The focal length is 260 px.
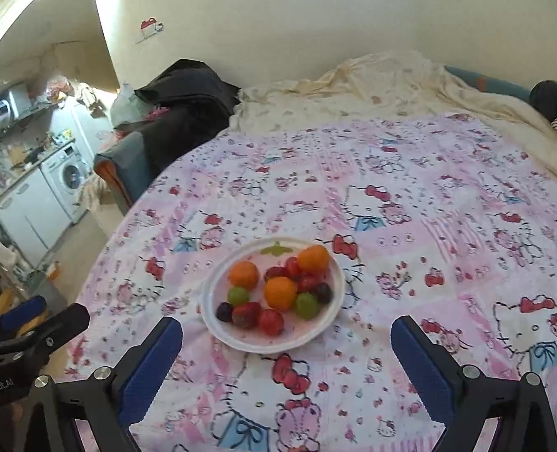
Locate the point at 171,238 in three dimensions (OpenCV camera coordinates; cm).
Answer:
(-20.8, 2.2, 47.0)

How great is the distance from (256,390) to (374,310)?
0.550 feet

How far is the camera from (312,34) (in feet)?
4.13

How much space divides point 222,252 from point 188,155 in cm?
39.2

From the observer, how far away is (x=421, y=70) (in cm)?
105.1

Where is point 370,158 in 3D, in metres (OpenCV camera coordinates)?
(0.217, -0.165, 0.571)

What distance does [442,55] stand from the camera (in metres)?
1.03

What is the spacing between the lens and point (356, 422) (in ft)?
0.58

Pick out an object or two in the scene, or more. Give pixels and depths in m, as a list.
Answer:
- white plate (222, 335): 0.288 m
- cream blanket (363, 91): 1.149 m

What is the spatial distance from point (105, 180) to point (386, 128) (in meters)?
0.85

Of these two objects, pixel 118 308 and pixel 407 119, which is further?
pixel 407 119

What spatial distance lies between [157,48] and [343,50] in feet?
3.94

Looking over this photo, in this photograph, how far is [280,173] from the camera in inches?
24.03

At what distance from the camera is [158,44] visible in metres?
1.23

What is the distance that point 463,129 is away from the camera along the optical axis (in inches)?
25.41

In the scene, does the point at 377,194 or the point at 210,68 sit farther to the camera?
the point at 210,68

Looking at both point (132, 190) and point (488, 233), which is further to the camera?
point (132, 190)

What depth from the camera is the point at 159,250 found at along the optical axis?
44.1 centimetres
